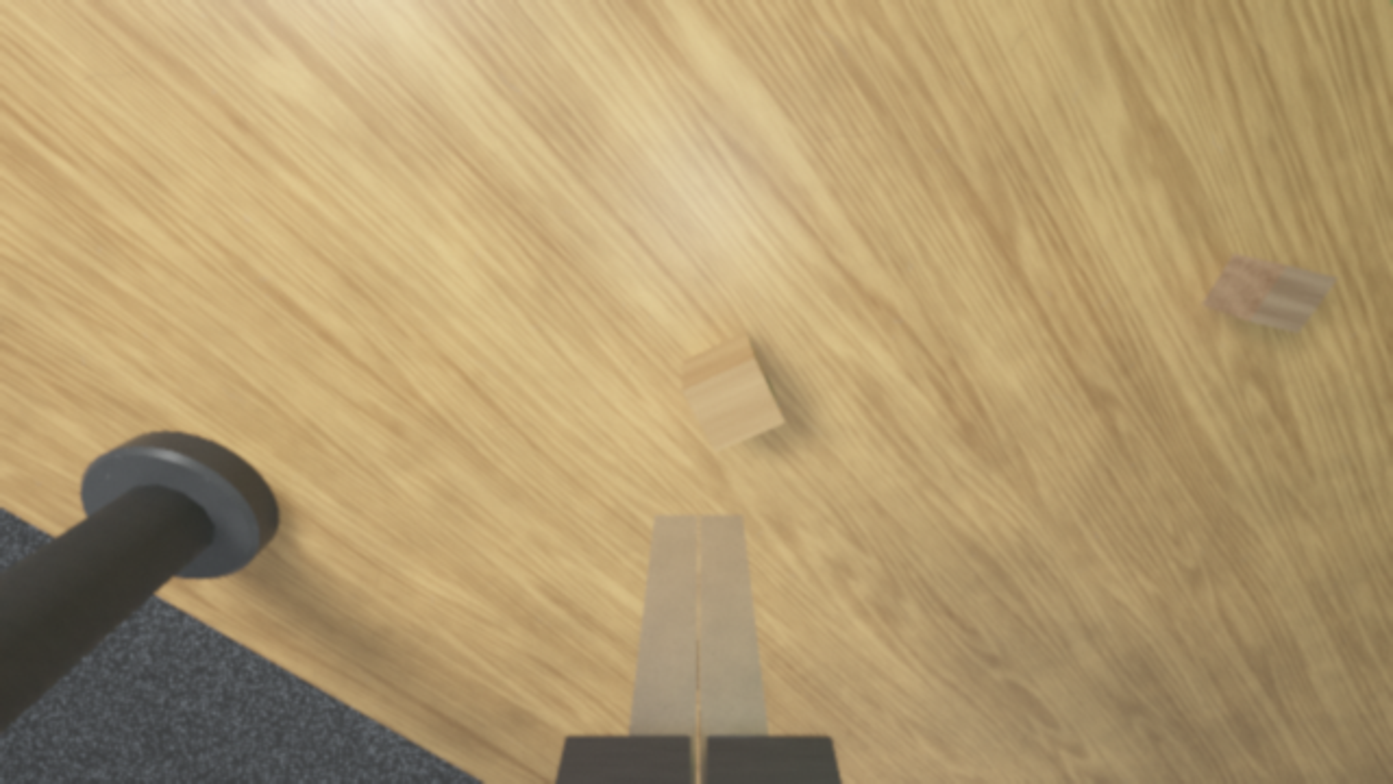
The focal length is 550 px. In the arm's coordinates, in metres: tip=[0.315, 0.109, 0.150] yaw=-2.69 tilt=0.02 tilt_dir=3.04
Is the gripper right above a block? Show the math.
Block: at (1267, 292)
Where the gripper would land: (694, 399)
Error right in the picture ≈ 0.257 m
Error up in the picture ≈ 0.046 m
Picture right, in the arm's axes = (cos(yaw), sin(yaw)) = (cos(-2.69), sin(-2.69)) = (-0.900, -0.436)
Picture up, in the arm's axes = (-sin(yaw), cos(yaw)) = (0.436, -0.900)
Move = error right × picture right + error up × picture up = 0.257 × (-0.900, -0.436) + 0.046 × (0.436, -0.900) = (-0.211, -0.153) m
Goal = tip + move = (0.315, 0.109) + (-0.211, -0.153) = (0.104, -0.044) m
Distance to move = √((-0.211)² + (-0.153)²) = 0.261 m
Lined up (within 0.02 m)? 0.261 ≥ 0.02, so no
